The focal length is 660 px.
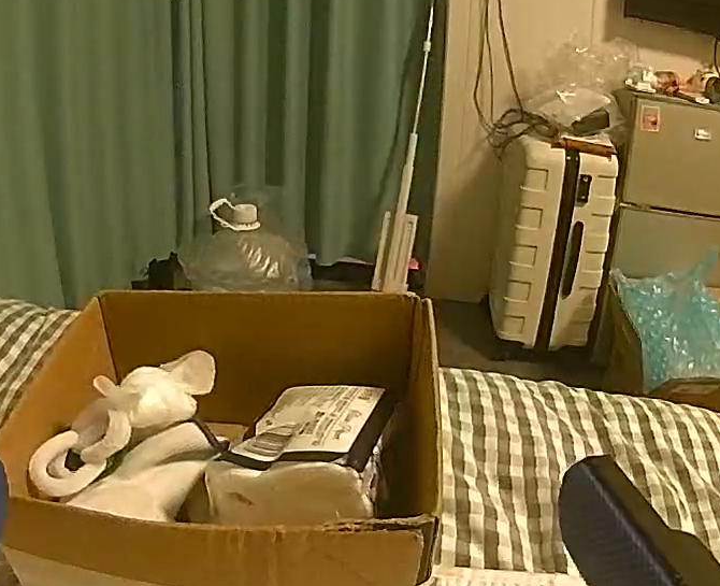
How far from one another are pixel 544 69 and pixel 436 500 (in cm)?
192.7

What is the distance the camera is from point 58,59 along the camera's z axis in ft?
4.88

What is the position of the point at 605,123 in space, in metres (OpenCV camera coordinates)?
(0.669, -0.445, 1.660)

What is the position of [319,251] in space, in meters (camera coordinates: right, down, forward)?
(-0.143, -0.149, 2.355)

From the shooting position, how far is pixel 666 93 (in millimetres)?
1639

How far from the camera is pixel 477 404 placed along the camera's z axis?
501 millimetres

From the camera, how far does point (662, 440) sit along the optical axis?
487mm

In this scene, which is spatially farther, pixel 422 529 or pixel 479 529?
pixel 479 529

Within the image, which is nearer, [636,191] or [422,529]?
[422,529]

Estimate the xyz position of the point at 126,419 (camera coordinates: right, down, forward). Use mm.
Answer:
(-126, 71, 342)

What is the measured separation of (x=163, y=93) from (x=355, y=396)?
6.400 feet

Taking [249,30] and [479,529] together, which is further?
[249,30]

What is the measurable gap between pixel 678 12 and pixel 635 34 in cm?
16.4

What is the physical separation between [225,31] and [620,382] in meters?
1.65

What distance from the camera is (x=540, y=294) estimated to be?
1803 millimetres

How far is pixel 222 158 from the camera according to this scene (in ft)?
7.48

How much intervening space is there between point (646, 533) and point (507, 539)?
0.33 metres

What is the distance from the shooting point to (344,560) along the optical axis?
0.881 feet

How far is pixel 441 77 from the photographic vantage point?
2040 mm

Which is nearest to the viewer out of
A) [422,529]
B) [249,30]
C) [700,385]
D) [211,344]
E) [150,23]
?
[422,529]

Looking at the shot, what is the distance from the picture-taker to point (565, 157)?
5.374ft

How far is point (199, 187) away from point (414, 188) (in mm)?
762

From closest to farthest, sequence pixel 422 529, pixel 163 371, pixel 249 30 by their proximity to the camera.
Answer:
pixel 422 529, pixel 163 371, pixel 249 30
